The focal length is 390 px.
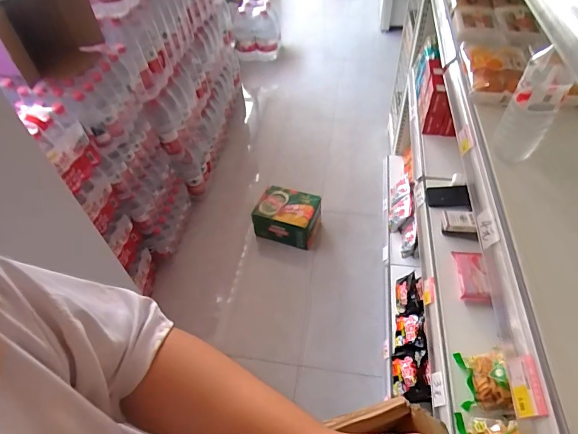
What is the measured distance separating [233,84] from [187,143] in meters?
0.924

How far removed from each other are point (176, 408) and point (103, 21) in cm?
129.7

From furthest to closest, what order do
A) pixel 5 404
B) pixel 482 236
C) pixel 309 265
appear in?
1. pixel 309 265
2. pixel 482 236
3. pixel 5 404

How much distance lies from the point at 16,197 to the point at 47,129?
0.656 feet

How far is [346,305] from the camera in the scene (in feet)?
5.402

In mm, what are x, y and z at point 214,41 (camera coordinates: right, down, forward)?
(-401, -942, 2065)

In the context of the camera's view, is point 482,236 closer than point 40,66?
Yes

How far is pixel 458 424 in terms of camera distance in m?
0.769

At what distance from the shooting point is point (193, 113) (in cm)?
182.0

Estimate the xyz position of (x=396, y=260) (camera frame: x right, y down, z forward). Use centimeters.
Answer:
(44.9, 18.0, 160.7)

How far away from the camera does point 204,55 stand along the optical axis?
2.002 meters

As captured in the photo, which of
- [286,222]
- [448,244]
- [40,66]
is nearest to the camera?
[448,244]

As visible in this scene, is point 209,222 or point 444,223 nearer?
point 444,223

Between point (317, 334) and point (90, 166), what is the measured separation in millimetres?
1048

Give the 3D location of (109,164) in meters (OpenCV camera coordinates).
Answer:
(-0.635, -0.184, 1.362)

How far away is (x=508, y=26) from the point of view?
905 millimetres

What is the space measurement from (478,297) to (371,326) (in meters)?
0.649

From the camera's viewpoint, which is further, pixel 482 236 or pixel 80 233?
pixel 80 233

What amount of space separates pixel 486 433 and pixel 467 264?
0.388m

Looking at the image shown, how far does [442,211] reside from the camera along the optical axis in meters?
1.090

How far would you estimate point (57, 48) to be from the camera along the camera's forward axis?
1.194 meters

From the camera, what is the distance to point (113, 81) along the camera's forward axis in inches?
50.90

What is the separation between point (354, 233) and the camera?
1898 millimetres
